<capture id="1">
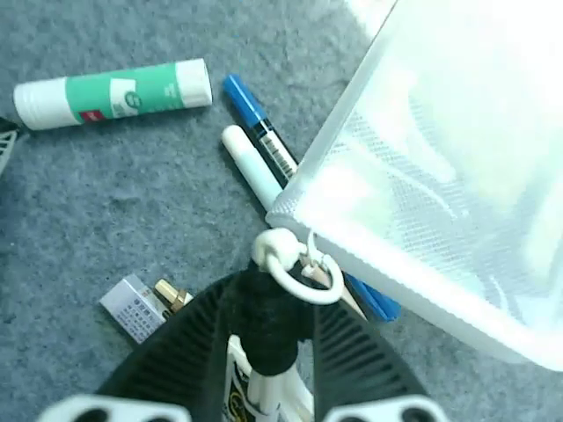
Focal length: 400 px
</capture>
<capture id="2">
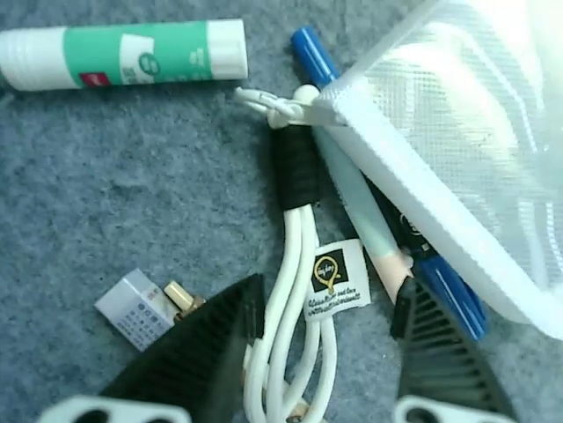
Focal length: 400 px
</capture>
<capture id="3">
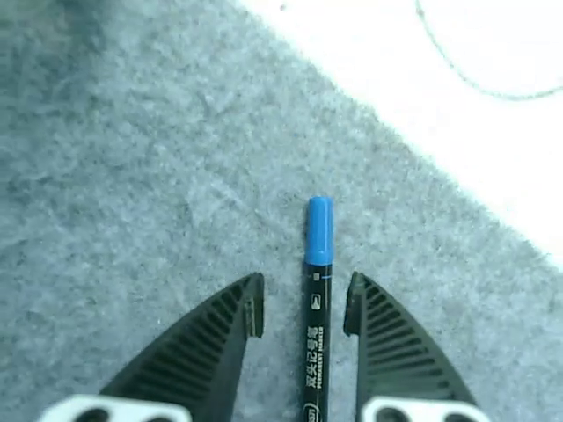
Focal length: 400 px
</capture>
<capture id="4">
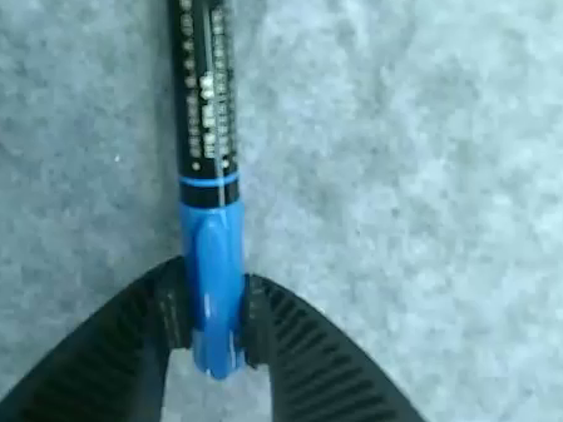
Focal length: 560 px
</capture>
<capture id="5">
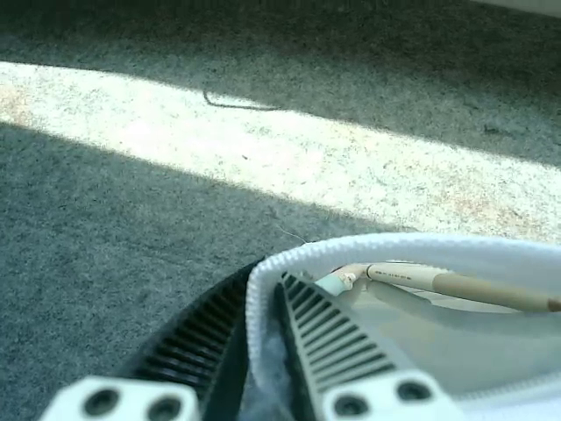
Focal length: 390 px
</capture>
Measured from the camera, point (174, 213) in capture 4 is 12.3 centimetres away.
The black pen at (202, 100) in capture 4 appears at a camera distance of 9.7 centimetres.
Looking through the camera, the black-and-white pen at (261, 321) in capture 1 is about 11.0 centimetres away.
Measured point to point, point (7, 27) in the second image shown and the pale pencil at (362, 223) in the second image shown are 15.0 centimetres apart.
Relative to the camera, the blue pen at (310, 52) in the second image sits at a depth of 14.8 centimetres.
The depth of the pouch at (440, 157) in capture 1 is 20.3 centimetres.
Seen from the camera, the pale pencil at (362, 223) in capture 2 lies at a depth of 15.5 centimetres.
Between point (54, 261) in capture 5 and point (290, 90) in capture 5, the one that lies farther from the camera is point (290, 90) in capture 5.
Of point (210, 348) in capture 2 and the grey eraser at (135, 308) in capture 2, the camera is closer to point (210, 348) in capture 2.
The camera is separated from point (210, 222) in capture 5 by 28.6 centimetres.
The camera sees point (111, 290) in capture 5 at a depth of 27.1 centimetres.
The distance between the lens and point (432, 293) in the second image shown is 11.5 centimetres.
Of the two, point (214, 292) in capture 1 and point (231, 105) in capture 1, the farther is point (231, 105) in capture 1.
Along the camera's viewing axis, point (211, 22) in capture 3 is 14.9 centimetres out.
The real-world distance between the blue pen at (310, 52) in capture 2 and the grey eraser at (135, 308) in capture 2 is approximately 11.3 centimetres.
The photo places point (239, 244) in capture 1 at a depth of 19.5 centimetres.
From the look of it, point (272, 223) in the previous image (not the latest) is 12.4 centimetres from the camera.
